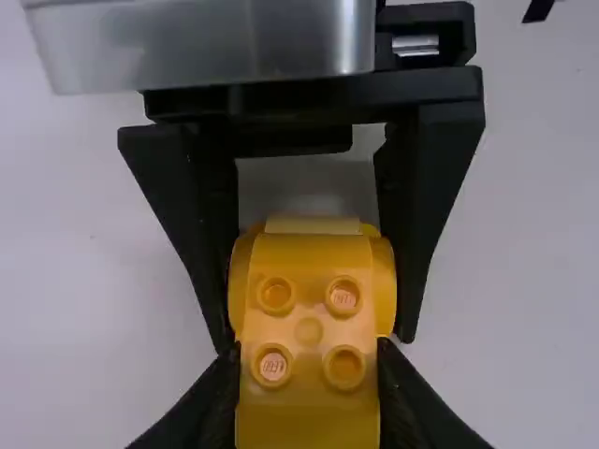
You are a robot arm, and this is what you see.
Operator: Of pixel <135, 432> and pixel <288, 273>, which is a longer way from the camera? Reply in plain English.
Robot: The farther one is pixel <135, 432>.
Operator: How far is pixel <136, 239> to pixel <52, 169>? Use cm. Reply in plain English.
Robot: Estimated: 5.7cm.
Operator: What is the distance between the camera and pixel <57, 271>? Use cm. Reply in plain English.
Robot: 14.6cm from the camera.
